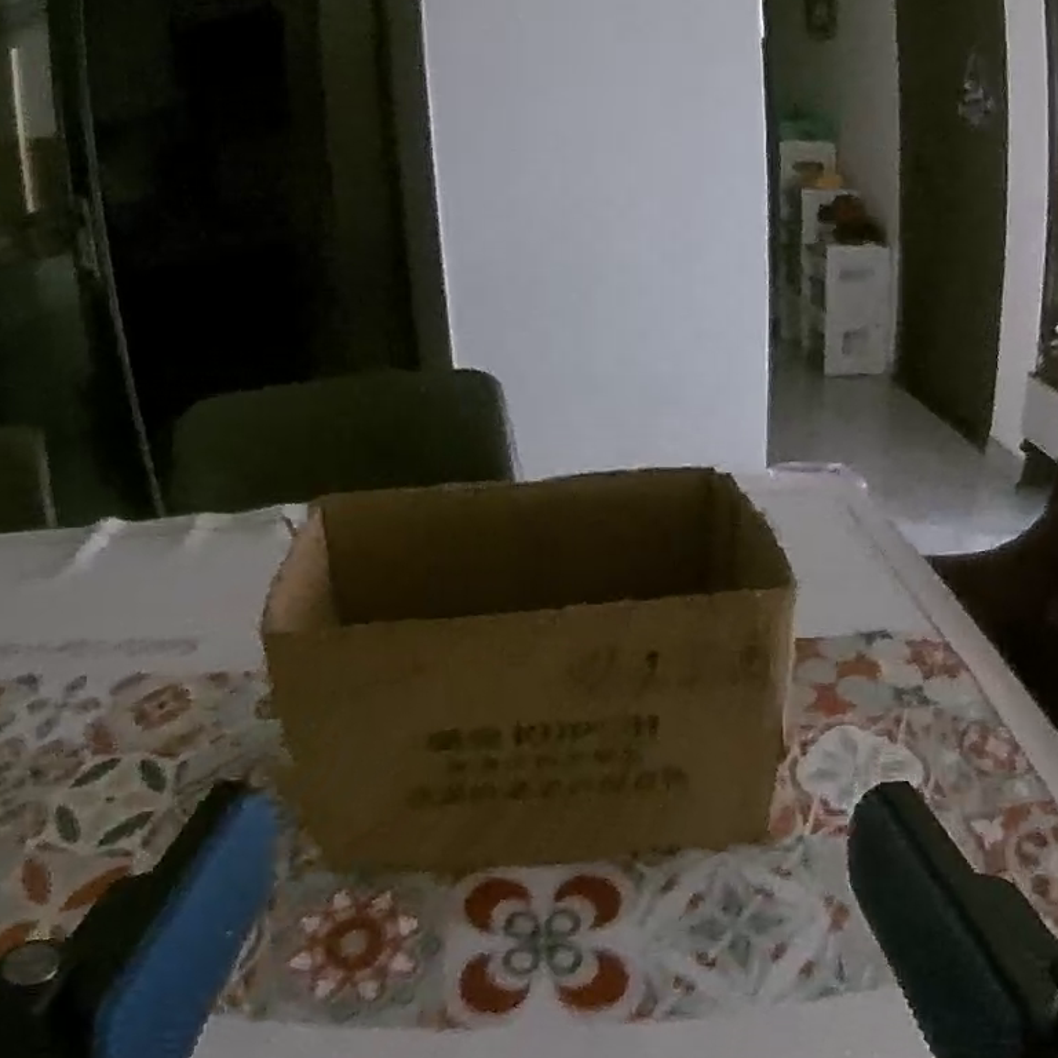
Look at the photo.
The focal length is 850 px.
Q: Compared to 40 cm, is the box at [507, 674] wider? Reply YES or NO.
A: NO.
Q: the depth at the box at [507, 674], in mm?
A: About 355 mm.
